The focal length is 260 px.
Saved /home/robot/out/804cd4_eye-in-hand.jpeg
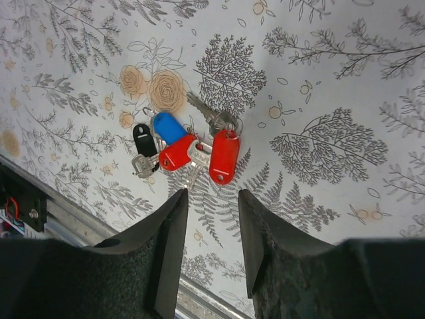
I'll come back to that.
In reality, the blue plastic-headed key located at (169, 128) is 22mm wide.
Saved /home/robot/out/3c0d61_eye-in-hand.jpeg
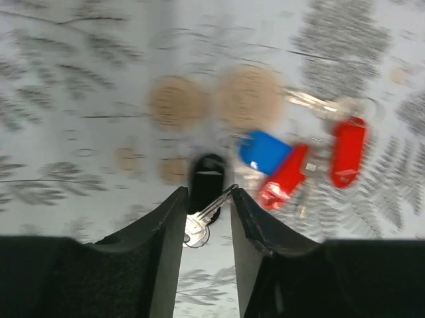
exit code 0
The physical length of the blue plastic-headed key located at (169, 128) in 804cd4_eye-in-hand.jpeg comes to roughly 32mm.
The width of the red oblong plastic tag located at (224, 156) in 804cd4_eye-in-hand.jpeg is 22mm.
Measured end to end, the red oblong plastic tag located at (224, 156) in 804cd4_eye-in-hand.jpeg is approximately 48mm.
